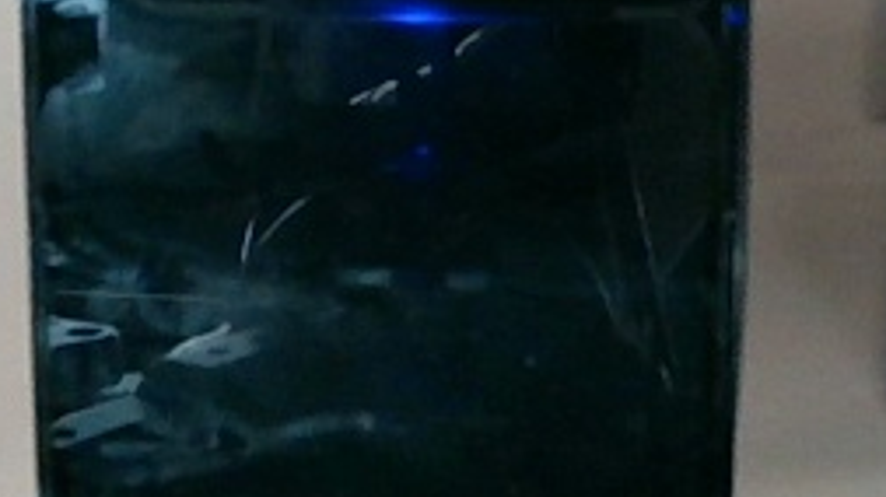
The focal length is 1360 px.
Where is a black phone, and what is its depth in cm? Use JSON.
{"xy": [386, 40], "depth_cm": 13.9}
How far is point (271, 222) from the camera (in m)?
0.140
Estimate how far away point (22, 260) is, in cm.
43.7
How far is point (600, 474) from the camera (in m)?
0.141
